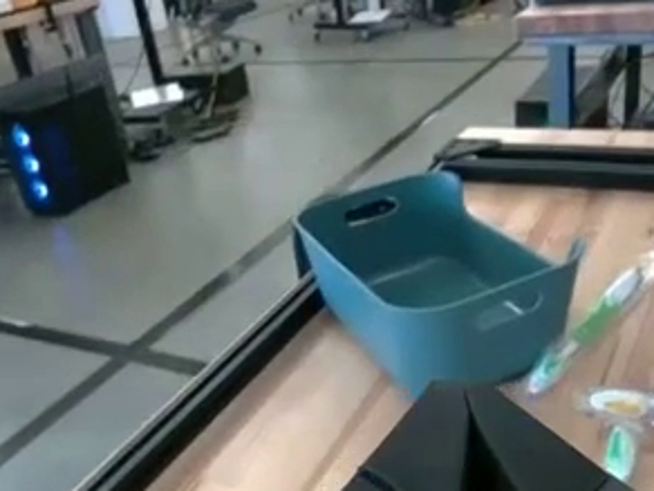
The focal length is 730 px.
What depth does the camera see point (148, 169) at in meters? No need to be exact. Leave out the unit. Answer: 4.1
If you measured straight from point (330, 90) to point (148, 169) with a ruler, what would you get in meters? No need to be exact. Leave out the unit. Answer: 1.5
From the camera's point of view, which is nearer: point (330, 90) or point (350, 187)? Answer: point (350, 187)
